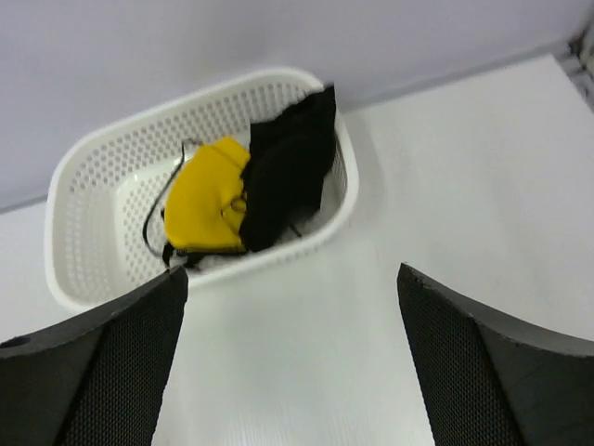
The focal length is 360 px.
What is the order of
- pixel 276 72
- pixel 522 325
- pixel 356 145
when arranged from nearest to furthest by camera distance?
1. pixel 522 325
2. pixel 276 72
3. pixel 356 145

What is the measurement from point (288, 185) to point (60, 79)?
0.271 m

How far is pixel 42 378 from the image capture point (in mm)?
64

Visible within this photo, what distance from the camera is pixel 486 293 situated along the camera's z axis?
1.227 ft

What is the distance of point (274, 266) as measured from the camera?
0.429 metres

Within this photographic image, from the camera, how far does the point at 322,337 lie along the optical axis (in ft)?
1.275

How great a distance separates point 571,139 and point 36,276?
2.309 feet

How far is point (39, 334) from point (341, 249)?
358mm

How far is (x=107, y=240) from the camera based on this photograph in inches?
18.83

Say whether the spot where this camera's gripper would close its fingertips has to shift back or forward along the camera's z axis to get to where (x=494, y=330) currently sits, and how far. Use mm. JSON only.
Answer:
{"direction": "back", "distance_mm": 68}

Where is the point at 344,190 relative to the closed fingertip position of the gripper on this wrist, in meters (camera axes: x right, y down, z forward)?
(0.055, -0.056, 0.241)

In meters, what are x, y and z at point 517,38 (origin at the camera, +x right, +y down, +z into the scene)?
(0.279, -0.233, 0.451)

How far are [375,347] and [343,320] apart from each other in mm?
43

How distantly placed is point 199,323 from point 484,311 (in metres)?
0.376

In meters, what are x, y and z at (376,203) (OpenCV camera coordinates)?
(0.097, -0.025, 0.437)

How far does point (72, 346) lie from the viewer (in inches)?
2.90

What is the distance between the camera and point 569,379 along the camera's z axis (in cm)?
5.6

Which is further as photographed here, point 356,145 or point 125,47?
point 356,145

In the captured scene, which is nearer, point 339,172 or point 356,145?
point 339,172

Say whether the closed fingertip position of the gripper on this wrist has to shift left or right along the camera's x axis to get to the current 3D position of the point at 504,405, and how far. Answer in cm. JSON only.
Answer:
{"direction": "right", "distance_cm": 4.4}

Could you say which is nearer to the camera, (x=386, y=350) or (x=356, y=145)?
(x=386, y=350)

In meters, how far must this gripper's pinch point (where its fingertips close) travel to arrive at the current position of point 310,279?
0.271

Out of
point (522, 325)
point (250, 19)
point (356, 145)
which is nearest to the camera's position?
point (522, 325)

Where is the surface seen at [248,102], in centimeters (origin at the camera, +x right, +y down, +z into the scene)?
(-5.9, -15.2, 45.5)

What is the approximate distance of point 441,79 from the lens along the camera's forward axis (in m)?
0.489

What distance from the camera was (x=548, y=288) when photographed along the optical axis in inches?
14.33

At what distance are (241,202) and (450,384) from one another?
363 millimetres
